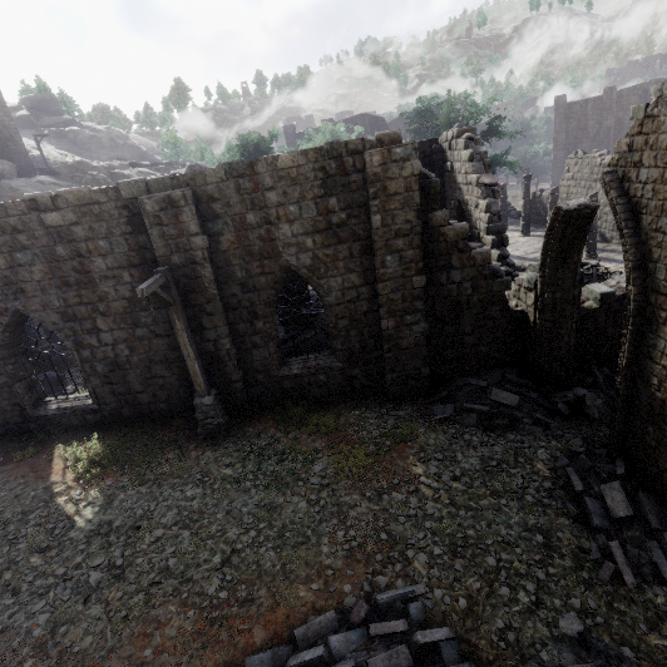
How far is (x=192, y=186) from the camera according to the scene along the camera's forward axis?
10141 millimetres

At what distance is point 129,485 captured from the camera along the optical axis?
32.7ft

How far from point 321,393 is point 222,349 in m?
3.28

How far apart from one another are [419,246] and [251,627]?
894 cm

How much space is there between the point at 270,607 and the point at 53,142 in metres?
103

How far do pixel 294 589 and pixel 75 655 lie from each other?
11.4 feet

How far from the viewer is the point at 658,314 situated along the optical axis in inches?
271

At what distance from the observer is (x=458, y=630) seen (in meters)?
6.28

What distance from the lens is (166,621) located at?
22.3 feet

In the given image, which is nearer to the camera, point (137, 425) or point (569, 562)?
point (569, 562)

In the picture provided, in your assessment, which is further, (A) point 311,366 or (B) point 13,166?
(B) point 13,166

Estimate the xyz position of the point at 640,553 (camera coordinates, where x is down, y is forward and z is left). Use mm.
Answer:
(3876, 6771, -5409)

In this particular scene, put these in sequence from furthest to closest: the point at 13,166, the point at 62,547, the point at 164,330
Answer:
the point at 13,166 → the point at 164,330 → the point at 62,547

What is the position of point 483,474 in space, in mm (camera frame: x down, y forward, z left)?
(3246, 9036, -3461)

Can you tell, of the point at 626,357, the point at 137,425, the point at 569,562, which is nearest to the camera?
the point at 569,562

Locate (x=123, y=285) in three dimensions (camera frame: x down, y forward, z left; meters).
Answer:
(-1.30, 11.14, 5.65)

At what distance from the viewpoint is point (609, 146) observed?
46.2 metres

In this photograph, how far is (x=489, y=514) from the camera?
8.00 metres

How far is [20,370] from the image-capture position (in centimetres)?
1214

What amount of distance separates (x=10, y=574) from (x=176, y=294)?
6.47 metres

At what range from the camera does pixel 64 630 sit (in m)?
6.81

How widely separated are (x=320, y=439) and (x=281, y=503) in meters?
2.30
